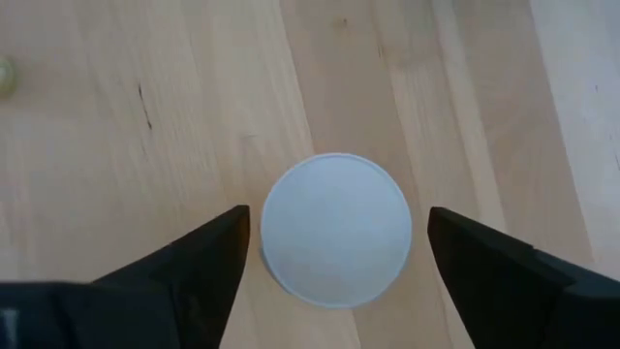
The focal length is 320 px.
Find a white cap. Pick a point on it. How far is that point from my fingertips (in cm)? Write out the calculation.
Where the fingertips would meet: at (340, 228), depth ≈ 10.9 cm
White cap: at (336, 221), depth ≈ 8.6 cm
Forward = object depth − fingertip depth = 8.6 − 10.9 = -2.3 cm
Right of the fingertips ≈ -0.3 cm
Down from the fingertips ≈ -0.6 cm
Distance = √(forward² + right² + down²) = √((-2.3)² + (-0.3)² + (-0.6)²) = 2.4 cm
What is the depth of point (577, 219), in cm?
17.6
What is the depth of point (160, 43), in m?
0.147
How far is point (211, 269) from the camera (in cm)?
8.2
